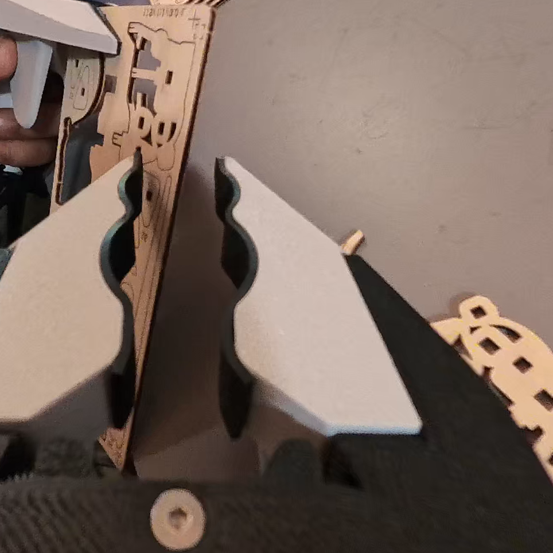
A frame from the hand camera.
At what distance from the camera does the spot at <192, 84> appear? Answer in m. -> 0.131 m.
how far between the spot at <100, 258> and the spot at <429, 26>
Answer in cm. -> 18.5 cm.
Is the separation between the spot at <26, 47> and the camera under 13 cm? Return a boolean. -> False
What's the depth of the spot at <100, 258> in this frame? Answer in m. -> 0.087 m.
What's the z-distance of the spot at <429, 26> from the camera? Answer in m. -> 0.202 m.
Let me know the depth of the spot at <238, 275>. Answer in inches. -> 4.2 in.
